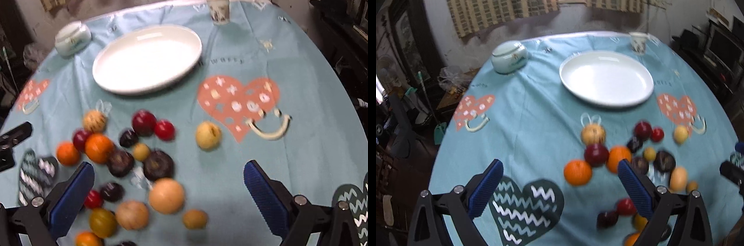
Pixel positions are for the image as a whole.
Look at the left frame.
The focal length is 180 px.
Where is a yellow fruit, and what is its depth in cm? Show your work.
Location: (208, 137)
Edge pixels: (208, 121), (208, 150)
Size in pixels = 150 − 121 = 29 px
Physical size ≈ 4.1 cm
Depth = focal length × physical size ÷ size in pixels = 180 × 4.1 ÷ 29 = 25.4 cm
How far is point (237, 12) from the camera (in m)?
0.49
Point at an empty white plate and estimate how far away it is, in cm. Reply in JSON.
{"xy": [147, 59], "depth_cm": 40.9}
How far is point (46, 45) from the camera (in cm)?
131.1
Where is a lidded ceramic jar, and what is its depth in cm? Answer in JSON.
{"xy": [72, 38], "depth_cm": 48.3}
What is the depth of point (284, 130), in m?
0.24
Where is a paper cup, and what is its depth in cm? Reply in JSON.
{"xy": [218, 9], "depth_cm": 43.1}
